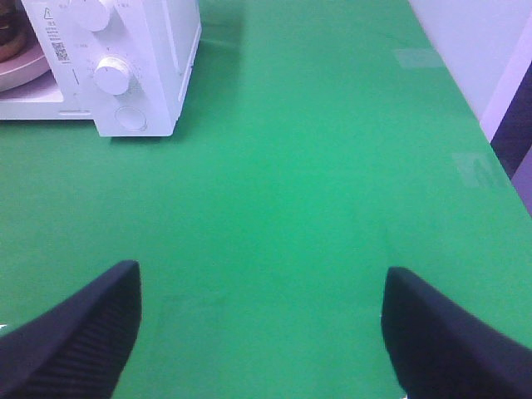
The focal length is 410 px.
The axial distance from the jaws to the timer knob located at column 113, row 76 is 14 in.
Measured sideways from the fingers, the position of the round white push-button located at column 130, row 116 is 6 in to the left.
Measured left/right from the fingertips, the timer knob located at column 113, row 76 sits 6 in to the left.
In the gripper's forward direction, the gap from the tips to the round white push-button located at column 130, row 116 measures 16 in.
